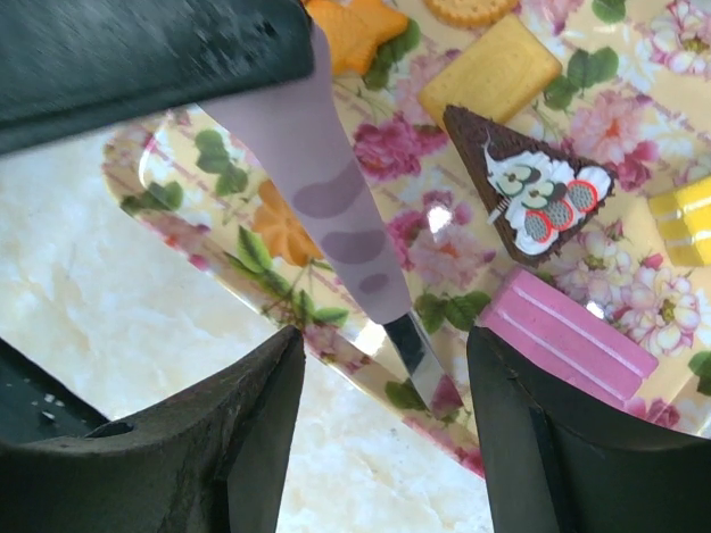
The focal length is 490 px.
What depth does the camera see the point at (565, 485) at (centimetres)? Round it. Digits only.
7
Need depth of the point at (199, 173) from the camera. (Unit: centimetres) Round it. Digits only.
25
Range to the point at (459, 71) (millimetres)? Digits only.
212
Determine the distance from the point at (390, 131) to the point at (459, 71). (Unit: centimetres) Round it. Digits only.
4
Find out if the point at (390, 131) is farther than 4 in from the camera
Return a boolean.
True
